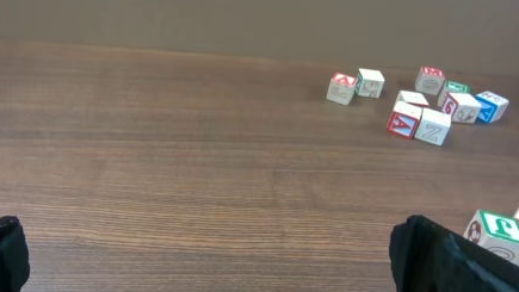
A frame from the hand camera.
1. Suppose another picture is butted against this photo's right edge. Is the plain cube near (433, 129) nearer that shared border than the opposite edge?
Yes
2. Suppose we store range-from-camera for the green-faced cube near (494, 231) and the red-faced cube near (407, 112). Which gets the minimum of the two ranges, the green-faced cube near (494, 231) or the red-faced cube near (407, 112)?
The green-faced cube
3. If a torch held at the camera lights two identical objects, which ends up lit more strongly, the green-faced cube near (494, 231) or the plain cube near (433, 129)?
The green-faced cube
